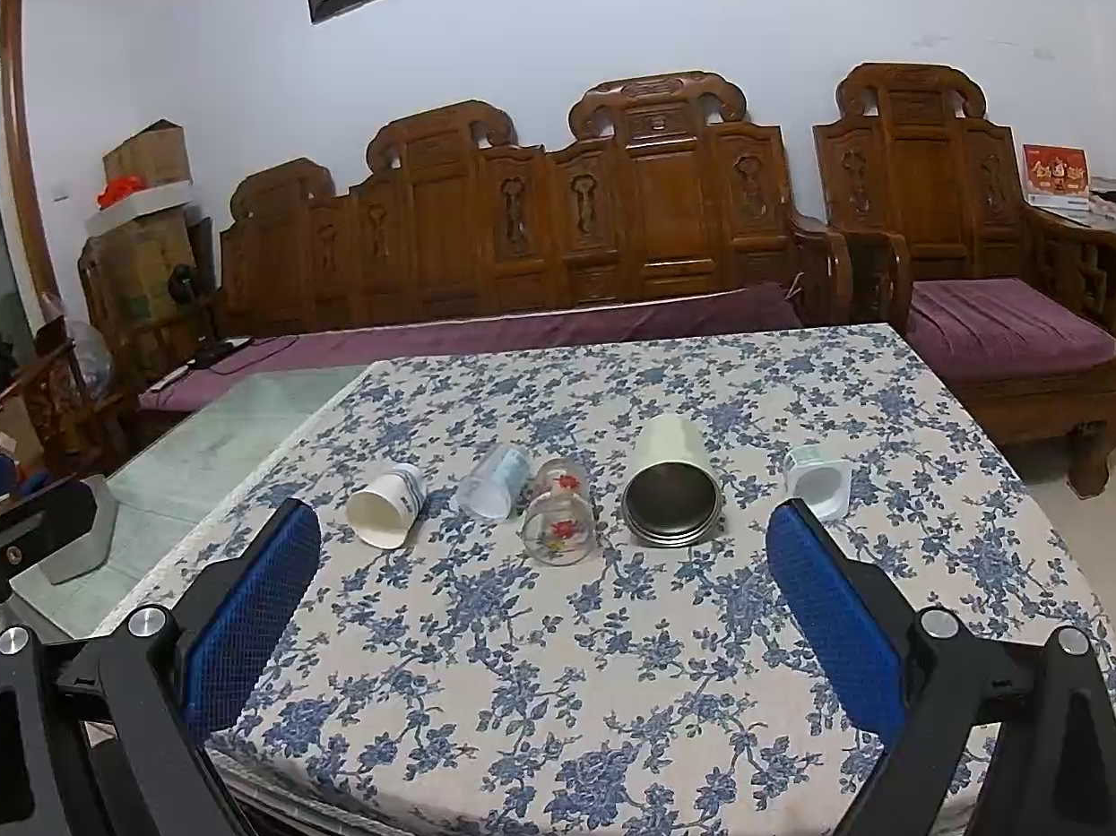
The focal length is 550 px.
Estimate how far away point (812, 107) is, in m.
1.37
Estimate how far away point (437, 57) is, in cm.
160.3
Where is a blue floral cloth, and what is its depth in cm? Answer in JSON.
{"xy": [627, 720], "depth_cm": 31.4}
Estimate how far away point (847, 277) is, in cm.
89.6
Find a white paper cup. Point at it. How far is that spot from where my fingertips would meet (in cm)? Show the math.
Where the fingertips would meet: at (548, 504), depth ≈ 12.9 cm
White paper cup: at (384, 510), depth ≈ 52.7 cm
Forward = object depth - fingertip depth = 52.7 - 12.9 = 39.8 cm
Right of the fingertips ≈ -16.2 cm
Down from the fingertips ≈ 12.3 cm
Total distance = √(forward² + right² + down²) = √(39.8² + (-16.2)² + 12.3²) = 44.7 cm
